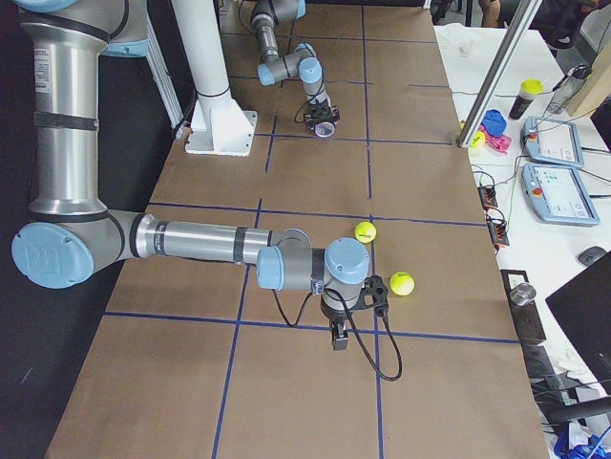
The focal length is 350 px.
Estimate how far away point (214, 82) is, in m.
1.229
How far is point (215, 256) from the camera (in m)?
0.736
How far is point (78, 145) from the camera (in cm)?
56.8
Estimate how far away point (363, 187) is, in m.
1.314
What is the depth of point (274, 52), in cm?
132.2
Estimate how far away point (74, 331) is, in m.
1.065
